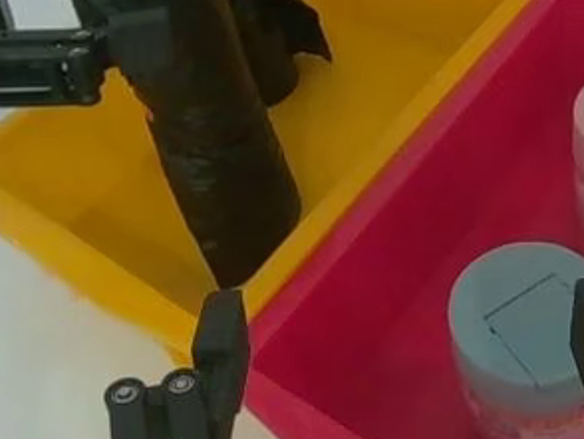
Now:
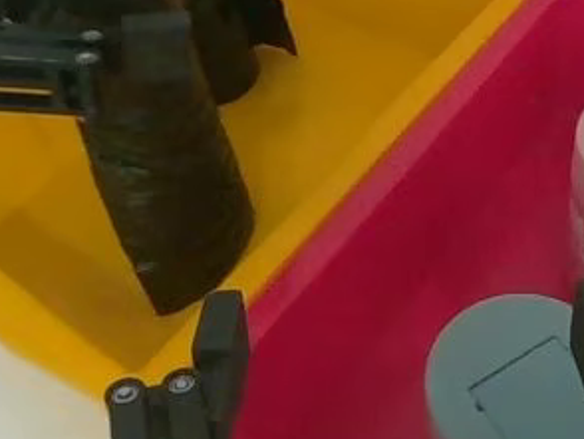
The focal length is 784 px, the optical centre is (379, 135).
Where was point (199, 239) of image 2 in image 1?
[255, 219]
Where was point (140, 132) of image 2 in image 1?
[202, 127]
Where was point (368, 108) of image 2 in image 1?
[397, 103]
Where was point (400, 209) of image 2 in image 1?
[426, 184]
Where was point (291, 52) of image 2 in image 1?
[326, 58]
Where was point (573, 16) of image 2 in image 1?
[574, 12]
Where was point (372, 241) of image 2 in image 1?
[403, 211]
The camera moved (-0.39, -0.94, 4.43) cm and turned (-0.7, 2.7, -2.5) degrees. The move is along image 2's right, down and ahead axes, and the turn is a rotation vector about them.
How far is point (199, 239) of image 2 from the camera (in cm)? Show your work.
Same point in image 1: (255, 219)
Lens distortion: small
With the camera's turn undone = (255, 219) rotated by (0.7, -2.7, 2.5) degrees = (214, 204)
Parallax in y = 204 - 239 = -35 px
Pixels from centre = 204 - 135 = 69 px
Depth = (focal length * move down - pixels from centre * move ahead) / parallax = (784 * (-0.94) - 69 * 4.43) / (-35) = (-736.96 - 305.67) / (-35) = -1042.63 / (-35) = 29.8 cm
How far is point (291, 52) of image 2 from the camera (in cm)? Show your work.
Same point in image 1: (326, 58)
Lens distortion: small
With the camera's turn undone = (326, 58) rotated by (0.7, -2.7, 2.5) degrees = (292, 45)
Parallax in y = 45 - 52 = -7 px, too small to triangulate
Depth by eye ≈ 41.1 cm
